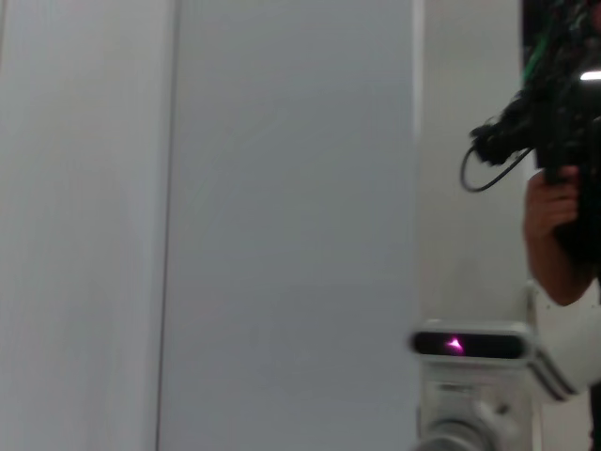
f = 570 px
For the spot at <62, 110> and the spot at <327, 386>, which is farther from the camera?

the spot at <327, 386>

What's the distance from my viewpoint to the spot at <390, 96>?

773 millimeters

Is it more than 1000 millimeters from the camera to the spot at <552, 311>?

yes

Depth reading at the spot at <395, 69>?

778 millimeters

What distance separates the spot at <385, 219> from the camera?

748 millimeters

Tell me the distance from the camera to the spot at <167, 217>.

799 millimeters

